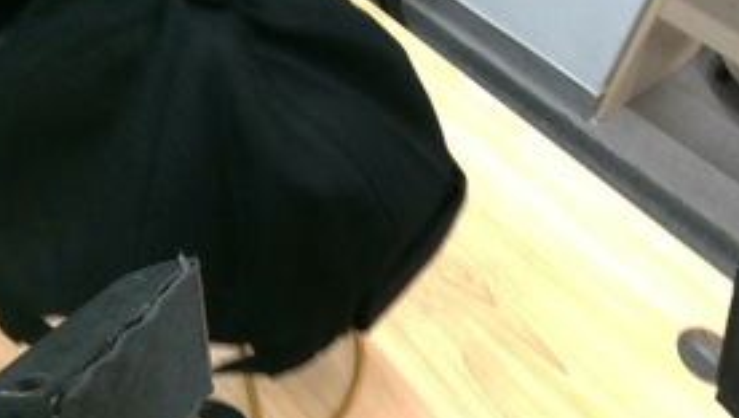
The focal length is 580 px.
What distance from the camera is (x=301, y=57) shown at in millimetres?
201

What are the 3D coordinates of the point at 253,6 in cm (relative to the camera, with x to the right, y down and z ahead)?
(-3.6, -6.3, 18.9)

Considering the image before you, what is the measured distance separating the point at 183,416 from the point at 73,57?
14.2cm

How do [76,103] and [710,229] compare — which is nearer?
[76,103]

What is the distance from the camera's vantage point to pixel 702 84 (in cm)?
176.5

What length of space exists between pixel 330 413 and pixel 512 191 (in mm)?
256

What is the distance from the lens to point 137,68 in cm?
18.0

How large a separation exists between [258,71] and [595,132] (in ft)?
4.962

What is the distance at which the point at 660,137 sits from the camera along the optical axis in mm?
1560

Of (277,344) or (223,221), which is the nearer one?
(223,221)

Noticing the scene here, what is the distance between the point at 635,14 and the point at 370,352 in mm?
1285

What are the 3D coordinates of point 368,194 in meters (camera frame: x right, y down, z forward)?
(0.000, -0.005, 0.203)

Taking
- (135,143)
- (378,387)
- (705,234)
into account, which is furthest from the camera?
(705,234)

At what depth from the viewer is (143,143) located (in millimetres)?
177

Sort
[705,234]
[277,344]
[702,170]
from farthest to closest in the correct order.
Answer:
[702,170], [705,234], [277,344]

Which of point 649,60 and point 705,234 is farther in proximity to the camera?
point 649,60

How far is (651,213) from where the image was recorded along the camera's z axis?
1.368 m

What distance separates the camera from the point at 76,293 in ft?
0.620

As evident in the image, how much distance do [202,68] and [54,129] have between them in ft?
0.180

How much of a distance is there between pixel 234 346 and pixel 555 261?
1.056 ft

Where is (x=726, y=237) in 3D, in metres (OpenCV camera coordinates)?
(0.864, 0.067, 1.337)

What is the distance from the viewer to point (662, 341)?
1.381ft

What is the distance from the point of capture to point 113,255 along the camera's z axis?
18.2cm
